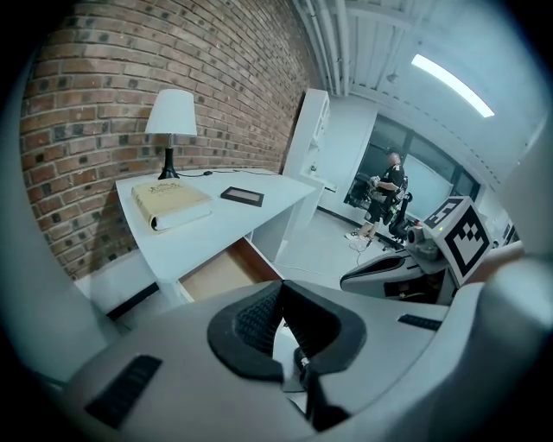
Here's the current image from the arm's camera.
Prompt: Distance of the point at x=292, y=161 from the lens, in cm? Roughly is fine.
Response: around 167 centimetres

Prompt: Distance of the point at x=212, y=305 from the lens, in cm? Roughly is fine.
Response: around 7 centimetres

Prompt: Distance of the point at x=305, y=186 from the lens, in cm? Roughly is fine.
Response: around 114 centimetres

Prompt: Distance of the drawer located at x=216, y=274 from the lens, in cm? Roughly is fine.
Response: around 43 centimetres

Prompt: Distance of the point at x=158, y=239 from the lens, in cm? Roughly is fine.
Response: around 20 centimetres

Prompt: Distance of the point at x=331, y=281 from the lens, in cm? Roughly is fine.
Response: around 116 centimetres

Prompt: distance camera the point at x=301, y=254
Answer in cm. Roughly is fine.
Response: around 142 centimetres

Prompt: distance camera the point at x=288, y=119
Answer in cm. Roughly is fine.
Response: around 135 centimetres

